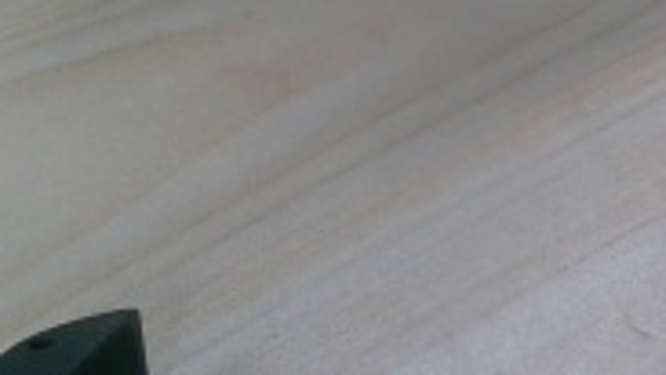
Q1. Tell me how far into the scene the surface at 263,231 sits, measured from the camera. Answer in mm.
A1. 137

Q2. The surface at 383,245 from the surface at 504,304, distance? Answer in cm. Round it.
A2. 2

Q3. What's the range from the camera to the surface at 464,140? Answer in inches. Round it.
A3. 6

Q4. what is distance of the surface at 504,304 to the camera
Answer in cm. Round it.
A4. 12

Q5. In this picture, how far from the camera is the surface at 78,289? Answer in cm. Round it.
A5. 13

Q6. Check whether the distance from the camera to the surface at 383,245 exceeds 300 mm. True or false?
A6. false

